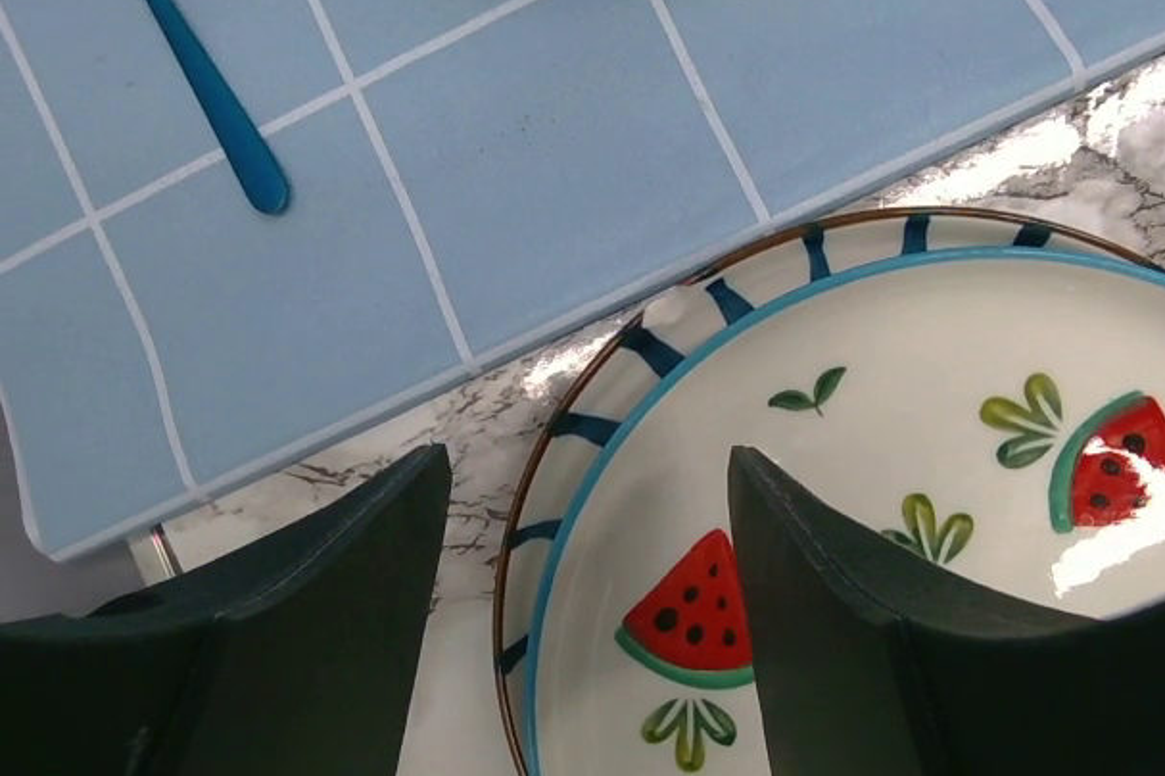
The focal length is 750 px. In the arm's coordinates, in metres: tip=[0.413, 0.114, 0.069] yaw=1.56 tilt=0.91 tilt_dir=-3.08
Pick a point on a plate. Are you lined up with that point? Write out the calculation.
Plate: pixel (1004, 408)
Where the gripper would land if it went straight down: (605, 453)
Gap right in the image ≈ 0.092 m
Gap up in the image ≈ 0.010 m
Image right, in the arm's axes = (cos(yaw), sin(yaw)) = (cos(1.56), sin(1.56)) = (0.011, 1.000)
Image up, in the arm's axes = (-sin(yaw), cos(yaw)) = (-1.000, 0.011)
Move = gap right * image right + gap up * image up = 0.092 * (0.011, 1.000) + 0.010 * (-1.000, 0.011) = (-0.009, 0.092) m
Goal = tip + move = (0.413, 0.114) + (-0.009, 0.092) = (0.404, 0.206) m
Length of the move = sqrt((-0.009)^2 + 0.092^2) = 0.092 m
Lined up (within 0.02 m)? 0.092 >= 0.02, so no
